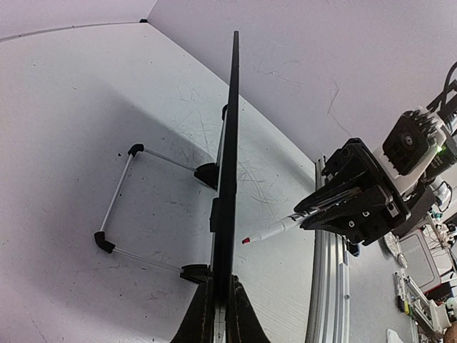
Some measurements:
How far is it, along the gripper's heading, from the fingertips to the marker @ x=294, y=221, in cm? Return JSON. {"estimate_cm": 8.5}
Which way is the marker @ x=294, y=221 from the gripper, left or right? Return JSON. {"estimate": "right"}
